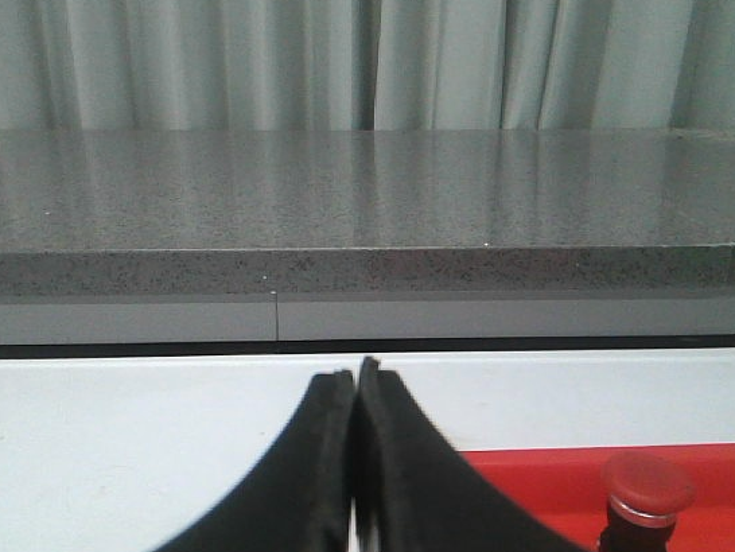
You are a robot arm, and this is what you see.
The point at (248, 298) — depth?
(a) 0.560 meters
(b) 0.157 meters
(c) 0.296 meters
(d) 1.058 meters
a

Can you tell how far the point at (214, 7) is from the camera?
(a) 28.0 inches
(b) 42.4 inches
b

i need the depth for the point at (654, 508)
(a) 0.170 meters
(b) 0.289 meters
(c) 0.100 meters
b

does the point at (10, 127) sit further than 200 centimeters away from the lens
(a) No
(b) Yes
a

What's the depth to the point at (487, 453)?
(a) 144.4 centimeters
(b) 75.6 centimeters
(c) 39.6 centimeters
c

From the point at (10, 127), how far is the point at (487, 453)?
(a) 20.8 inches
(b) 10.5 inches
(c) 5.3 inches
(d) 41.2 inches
d

